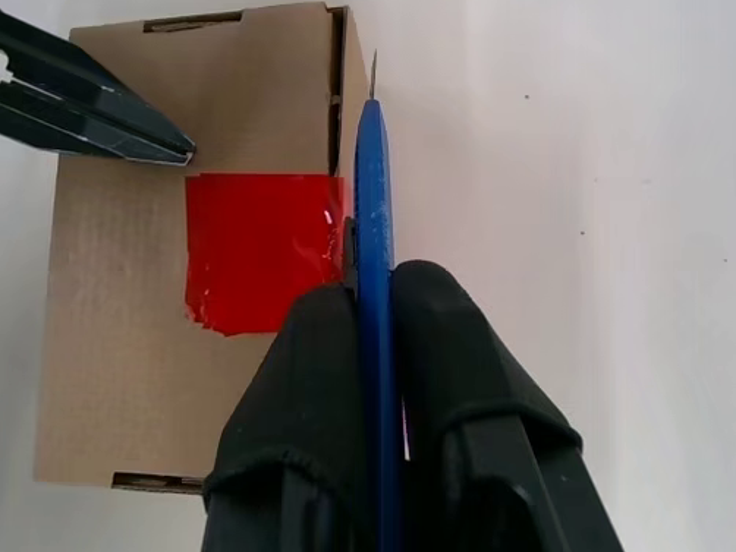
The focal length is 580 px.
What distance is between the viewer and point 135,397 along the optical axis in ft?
0.501

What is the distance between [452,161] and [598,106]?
0.061 m

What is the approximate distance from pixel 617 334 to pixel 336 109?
136 mm

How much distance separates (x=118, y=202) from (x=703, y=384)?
0.206m

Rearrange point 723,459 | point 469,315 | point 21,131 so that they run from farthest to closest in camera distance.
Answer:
point 723,459 → point 21,131 → point 469,315

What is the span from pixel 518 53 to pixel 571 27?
0.023 metres

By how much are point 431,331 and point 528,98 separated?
0.616ft

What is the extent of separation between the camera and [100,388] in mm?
154

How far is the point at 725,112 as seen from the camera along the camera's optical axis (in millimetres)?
220

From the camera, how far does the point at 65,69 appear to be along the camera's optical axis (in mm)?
143

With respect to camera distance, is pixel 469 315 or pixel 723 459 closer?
pixel 469 315

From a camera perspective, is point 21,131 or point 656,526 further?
point 656,526

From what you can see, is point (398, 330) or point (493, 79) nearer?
point (398, 330)

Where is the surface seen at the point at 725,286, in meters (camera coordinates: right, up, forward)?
(0.130, -0.004, 0.215)

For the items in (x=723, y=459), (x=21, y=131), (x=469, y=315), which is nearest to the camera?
(x=469, y=315)

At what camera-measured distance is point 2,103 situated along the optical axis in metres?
0.144

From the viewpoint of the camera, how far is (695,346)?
214 millimetres

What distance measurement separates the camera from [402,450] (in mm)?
71

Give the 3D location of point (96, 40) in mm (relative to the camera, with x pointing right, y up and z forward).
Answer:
(-84, 73, 170)

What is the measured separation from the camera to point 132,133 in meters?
0.149

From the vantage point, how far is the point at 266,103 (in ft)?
0.515

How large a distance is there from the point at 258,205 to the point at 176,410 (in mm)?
58

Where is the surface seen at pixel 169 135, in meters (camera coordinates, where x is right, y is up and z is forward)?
(-0.053, 0.038, 0.151)
